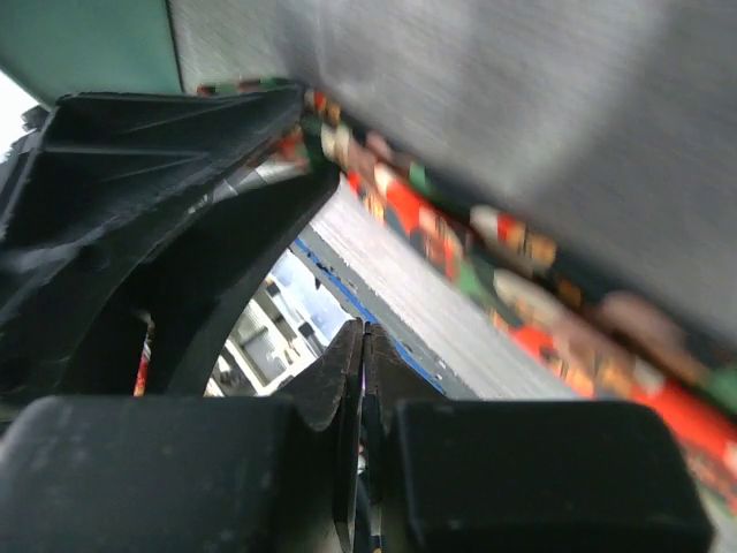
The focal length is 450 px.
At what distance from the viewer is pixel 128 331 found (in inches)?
6.38

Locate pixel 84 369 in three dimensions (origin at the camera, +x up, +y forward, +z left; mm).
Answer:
(-30, 142, 91)

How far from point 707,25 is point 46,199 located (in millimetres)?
158

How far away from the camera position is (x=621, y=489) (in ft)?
0.101

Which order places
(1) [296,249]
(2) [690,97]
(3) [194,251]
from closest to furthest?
(2) [690,97] → (3) [194,251] → (1) [296,249]

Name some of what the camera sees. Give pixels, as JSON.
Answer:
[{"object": "tie", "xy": [461, 236]}]

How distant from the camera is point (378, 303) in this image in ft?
0.988

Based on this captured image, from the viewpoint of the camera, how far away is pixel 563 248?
10.5 cm

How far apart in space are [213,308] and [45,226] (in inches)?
2.22

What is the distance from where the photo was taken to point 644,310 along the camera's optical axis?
0.307ft

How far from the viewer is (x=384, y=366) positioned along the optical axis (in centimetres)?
10.0

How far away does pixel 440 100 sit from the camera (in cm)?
10.8

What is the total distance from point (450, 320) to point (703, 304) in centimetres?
12.4

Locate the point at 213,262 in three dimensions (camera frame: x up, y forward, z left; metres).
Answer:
(0.005, 0.171, 0.059)

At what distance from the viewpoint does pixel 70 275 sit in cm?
11.7

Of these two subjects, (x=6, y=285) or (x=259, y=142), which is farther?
(x=259, y=142)

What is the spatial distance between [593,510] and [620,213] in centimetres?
7.0

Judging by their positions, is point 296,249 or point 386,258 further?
point 296,249
